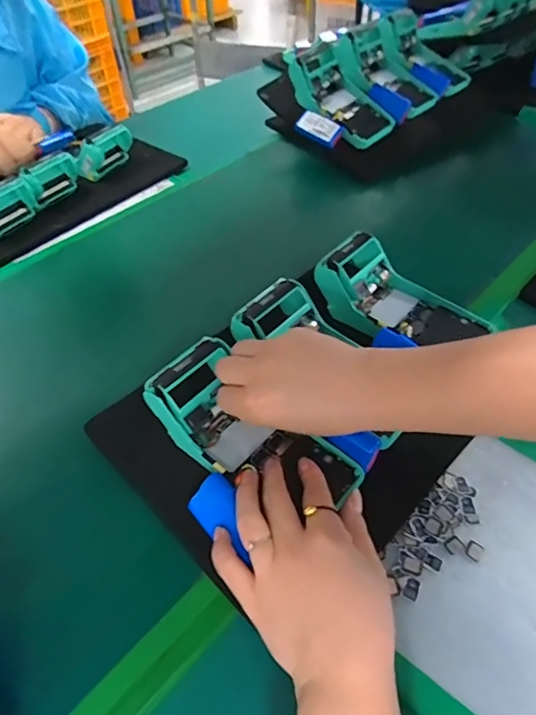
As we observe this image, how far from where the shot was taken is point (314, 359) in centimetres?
32.1

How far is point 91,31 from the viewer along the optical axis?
185.0 cm

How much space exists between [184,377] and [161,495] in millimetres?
103

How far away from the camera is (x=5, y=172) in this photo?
2.103 ft

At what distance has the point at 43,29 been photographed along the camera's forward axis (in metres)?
0.793

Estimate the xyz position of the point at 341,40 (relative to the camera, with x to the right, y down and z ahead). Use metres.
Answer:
(0.112, -0.485, 0.724)

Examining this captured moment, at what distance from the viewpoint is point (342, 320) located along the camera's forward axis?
48.7 centimetres

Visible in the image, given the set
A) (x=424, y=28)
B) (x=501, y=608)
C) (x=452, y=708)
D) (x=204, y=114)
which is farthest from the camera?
(x=204, y=114)

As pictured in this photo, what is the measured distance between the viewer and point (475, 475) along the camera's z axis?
1.292ft

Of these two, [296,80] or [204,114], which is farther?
[204,114]

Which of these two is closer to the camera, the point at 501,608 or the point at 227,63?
the point at 501,608

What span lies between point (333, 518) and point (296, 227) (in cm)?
71.7

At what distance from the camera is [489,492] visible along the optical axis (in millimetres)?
385

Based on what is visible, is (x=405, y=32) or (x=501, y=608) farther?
(x=405, y=32)

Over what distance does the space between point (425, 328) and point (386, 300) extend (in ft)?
0.188

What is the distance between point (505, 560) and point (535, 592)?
0.026 metres

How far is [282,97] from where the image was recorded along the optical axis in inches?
29.54

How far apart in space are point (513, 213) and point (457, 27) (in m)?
0.390

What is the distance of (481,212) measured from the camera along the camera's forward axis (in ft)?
2.594

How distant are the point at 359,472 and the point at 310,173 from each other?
2.076 ft

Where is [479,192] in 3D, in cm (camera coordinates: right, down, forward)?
(35.8, -28.0, 80.3)

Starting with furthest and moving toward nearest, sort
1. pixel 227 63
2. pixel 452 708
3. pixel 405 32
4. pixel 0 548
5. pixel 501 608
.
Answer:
pixel 227 63 → pixel 405 32 → pixel 0 548 → pixel 501 608 → pixel 452 708

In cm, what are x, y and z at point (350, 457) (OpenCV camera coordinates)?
(6.4, 7.7, 36.5)
